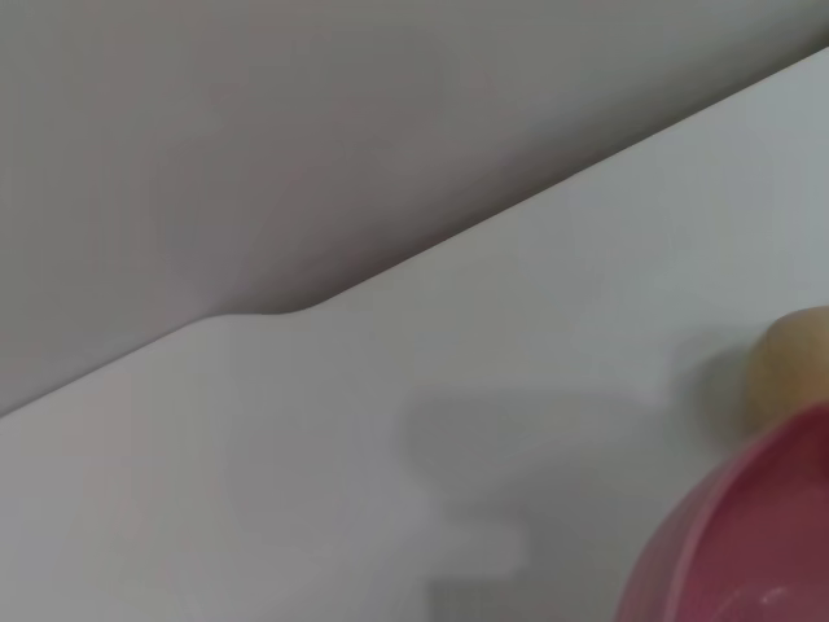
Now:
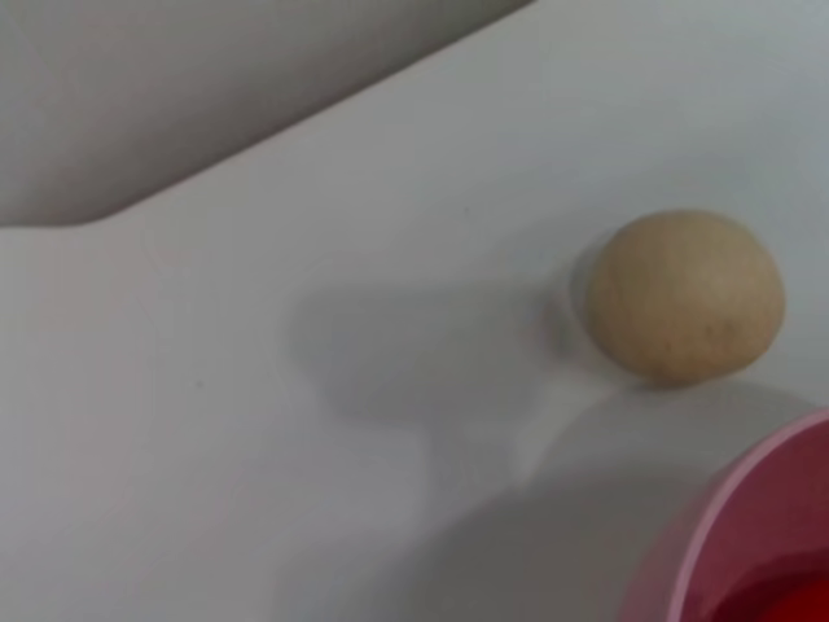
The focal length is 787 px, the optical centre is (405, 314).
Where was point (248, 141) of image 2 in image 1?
[420, 252]
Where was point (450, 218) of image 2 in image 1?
[605, 318]
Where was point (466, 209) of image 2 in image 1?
[620, 311]
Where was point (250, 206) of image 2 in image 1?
[428, 307]
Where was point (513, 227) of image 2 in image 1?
[664, 327]
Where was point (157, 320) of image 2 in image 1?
[352, 402]
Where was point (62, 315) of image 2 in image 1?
[275, 396]
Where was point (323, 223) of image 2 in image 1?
[491, 322]
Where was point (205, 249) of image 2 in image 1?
[391, 343]
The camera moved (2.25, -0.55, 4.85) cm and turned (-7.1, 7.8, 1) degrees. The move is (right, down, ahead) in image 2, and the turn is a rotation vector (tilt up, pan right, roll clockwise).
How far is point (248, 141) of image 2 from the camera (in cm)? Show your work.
Same point in image 1: (420, 252)
Lens distortion: small
Corrected for the turn = (420, 252) rotated by (7.1, -7.8, -1) degrees = (310, 152)
Parallax in x = 310 - 248 = 62 px
Pixels from centre = 310 - 405 = -95 px
Depth = (focal length * move right - pixels from centre * move ahead) / parallax = (787 * 2.25 - (-95) * 4.85) / 62 = (1770.75 - (-460.75)) / 62 = 2231.5 / 62 = 36.0 cm
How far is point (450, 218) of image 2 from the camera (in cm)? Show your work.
Same point in image 1: (605, 318)
Lens distortion: small
Corrected for the turn = (605, 318) rotated by (7.1, -7.8, -1) degrees = (494, 218)
Parallax in x = 494 - 450 = 44 px
Pixels from centre = 494 - 405 = 89 px
Depth = (focal length * move right - pixels from centre * move ahead) / parallax = (787 * 2.25 - 89 * 4.85) / 44 = (1770.75 - 431.65) / 44 = 1339.1 / 44 = 30.4 cm
